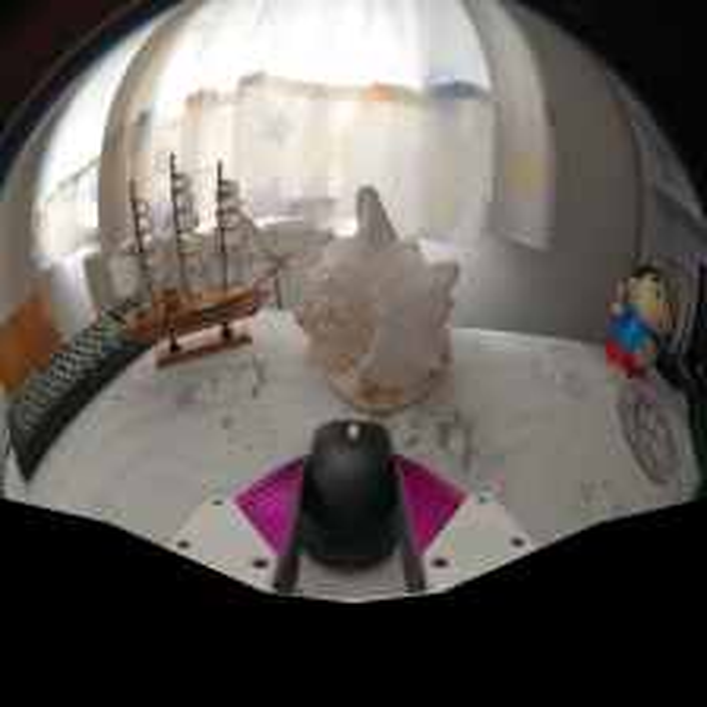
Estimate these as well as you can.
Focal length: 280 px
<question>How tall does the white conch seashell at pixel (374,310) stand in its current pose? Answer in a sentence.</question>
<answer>The white conch seashell at pixel (374,310) stands 163 millimetres high.</answer>
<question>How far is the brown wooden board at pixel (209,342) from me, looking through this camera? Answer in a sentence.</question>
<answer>From the lens, the brown wooden board at pixel (209,342) is about 314 millimetres away.</answer>
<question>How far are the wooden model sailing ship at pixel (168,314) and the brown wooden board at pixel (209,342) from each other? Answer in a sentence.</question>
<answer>The 3D distance between the wooden model sailing ship at pixel (168,314) and the brown wooden board at pixel (209,342) comes to 72 millimetres.</answer>
